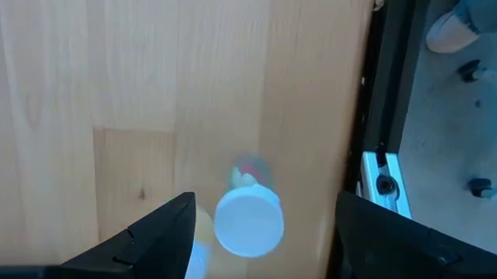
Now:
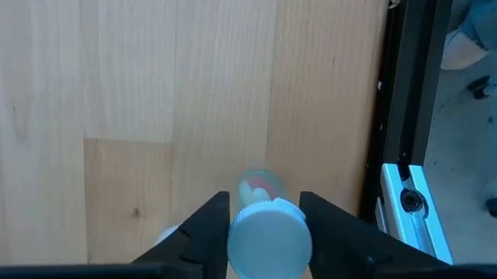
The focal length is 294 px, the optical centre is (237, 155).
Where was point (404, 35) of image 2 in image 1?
[385, 37]
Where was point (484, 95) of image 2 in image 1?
[473, 79]
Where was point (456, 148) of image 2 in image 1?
[443, 130]
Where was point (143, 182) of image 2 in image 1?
[148, 167]
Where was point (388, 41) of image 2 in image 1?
[371, 41]
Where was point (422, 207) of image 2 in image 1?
[394, 191]
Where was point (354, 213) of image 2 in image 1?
[337, 195]
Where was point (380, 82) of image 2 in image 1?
[363, 78]
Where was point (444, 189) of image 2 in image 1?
[430, 170]
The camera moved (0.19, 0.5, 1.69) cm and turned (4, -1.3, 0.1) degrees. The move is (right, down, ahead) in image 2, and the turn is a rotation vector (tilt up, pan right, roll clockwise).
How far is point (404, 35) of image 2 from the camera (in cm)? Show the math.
Match in image 1: (385, 37)
Lens distortion: small
With the camera's turn undone = (385, 37) rotated by (-4, 1.3, -0.1) degrees = (389, 59)
Parallax in y = 59 - 35 = 24 px
Pixels from centre = 59 - 155 = -96 px
Depth = (focal length × move down - pixels from centre × move ahead) / parallax = (294 × 0.5 - (-96) × 1.69) / 24 = (147 - (-162.24)) / 24 = 309.24 / 24 = 12.9 cm
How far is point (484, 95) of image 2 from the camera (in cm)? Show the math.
Match in image 1: (473, 79)
Lens distortion: small
With the camera's turn undone = (473, 79) rotated by (-4, 1.3, -0.1) degrees = (480, 99)
Parallax in x = 480 - 484 = -4 px, too small to triangulate
Estimated depth ≈ 88.1 cm
